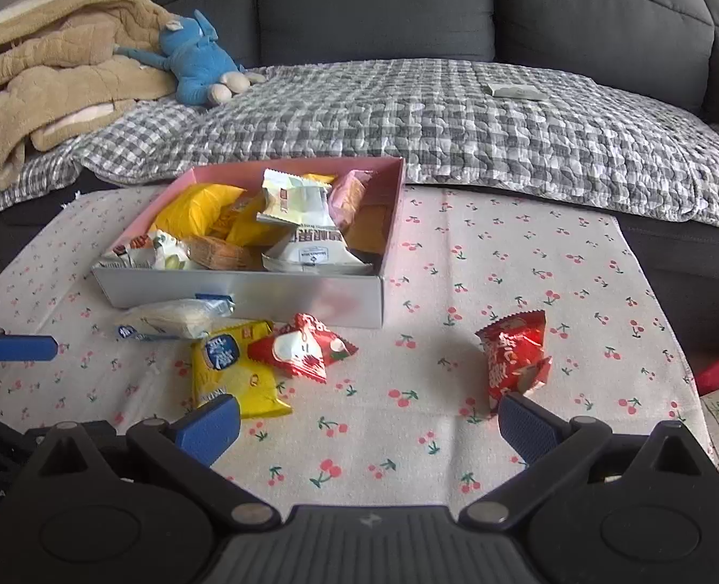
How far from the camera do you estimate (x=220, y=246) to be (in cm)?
31.0

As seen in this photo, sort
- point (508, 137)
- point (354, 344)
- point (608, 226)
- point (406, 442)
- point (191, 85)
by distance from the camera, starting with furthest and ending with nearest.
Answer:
1. point (191, 85)
2. point (508, 137)
3. point (608, 226)
4. point (354, 344)
5. point (406, 442)

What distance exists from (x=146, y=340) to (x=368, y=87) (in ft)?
1.752

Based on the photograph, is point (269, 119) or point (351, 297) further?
point (269, 119)

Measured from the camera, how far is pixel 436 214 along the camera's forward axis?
1.294 ft

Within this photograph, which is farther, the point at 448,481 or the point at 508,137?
the point at 508,137

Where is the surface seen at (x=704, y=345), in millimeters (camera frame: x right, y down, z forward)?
(601, 89, 499)

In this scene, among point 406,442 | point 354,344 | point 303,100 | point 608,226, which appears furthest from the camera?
point 303,100

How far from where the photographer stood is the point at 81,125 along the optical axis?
0.632 m

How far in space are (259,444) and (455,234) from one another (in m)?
0.255

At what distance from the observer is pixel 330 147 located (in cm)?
45.6

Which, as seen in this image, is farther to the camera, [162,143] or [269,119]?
[162,143]

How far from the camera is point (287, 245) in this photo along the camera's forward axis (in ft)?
0.948

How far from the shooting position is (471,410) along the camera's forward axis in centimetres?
22.8

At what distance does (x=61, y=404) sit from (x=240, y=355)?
176 millimetres

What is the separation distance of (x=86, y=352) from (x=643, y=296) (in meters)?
0.496

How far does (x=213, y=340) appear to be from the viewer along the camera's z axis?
25.5 centimetres

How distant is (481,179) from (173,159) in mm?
414

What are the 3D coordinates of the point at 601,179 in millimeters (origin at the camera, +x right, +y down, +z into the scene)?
(276, -131, 385)

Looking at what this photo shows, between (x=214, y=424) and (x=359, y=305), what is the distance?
0.567 feet

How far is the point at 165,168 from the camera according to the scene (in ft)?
1.633

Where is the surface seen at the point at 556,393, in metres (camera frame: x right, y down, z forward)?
(0.127, 0.065, 0.230)

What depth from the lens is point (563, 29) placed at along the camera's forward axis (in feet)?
2.182
